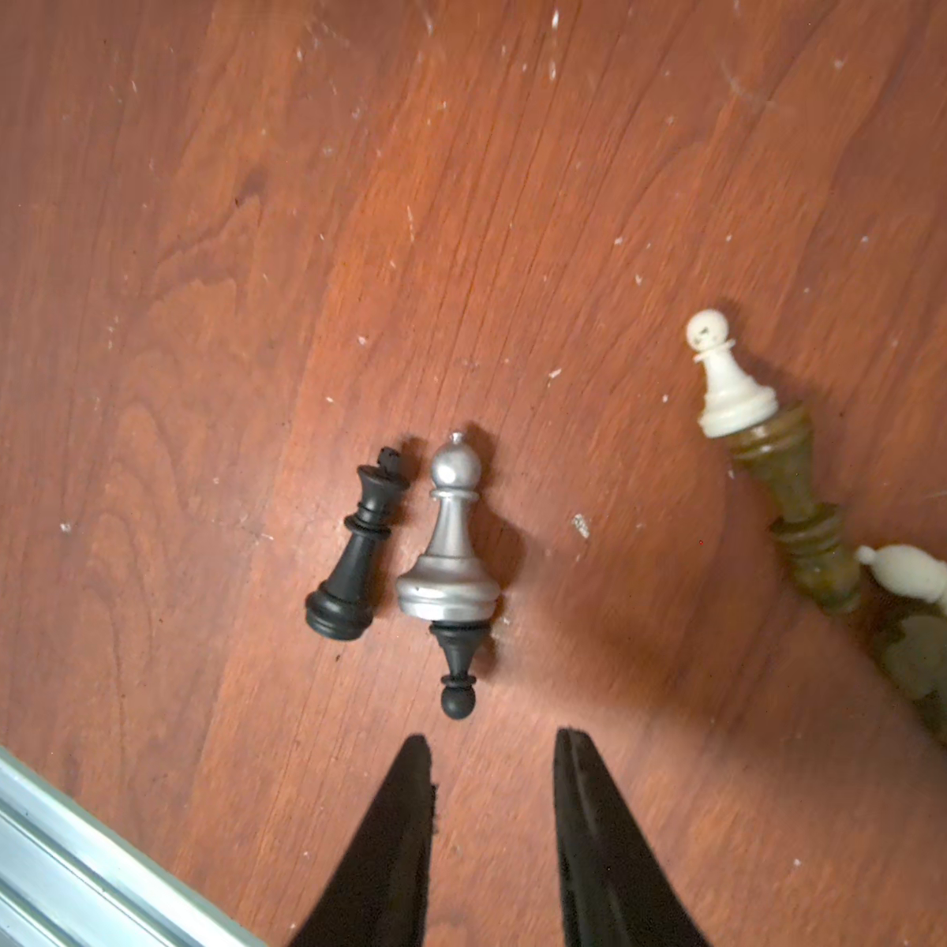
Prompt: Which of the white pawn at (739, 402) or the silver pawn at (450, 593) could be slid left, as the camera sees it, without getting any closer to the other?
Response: the silver pawn

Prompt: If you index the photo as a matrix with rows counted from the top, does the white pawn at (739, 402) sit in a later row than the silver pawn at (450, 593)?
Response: no

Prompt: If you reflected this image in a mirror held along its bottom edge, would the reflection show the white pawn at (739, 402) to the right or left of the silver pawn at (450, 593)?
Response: right

